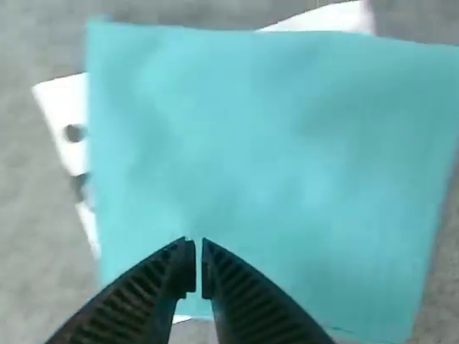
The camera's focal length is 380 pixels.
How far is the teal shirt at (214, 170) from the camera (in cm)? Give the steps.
Real span: about 16.6 cm
Edges: (90, 155), (443, 199)
Span in the image = sqrt((443 - 90)^2 + (199 - 155)^2) = 356 px
Distance from the camera = focal length * real span / span in the image = 380 * 16.6 / 356 = 17.7 cm
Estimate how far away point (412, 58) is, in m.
0.15
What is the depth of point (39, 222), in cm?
22.5
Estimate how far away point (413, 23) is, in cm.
20.0
